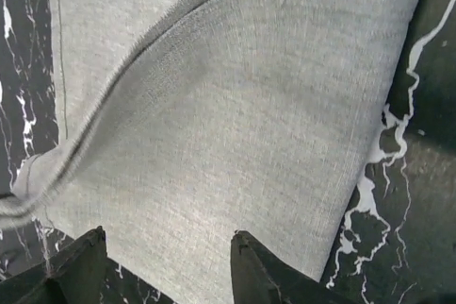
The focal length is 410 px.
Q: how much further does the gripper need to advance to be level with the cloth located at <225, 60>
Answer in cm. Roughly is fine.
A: 12cm.
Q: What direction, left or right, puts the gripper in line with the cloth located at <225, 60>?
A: Right.
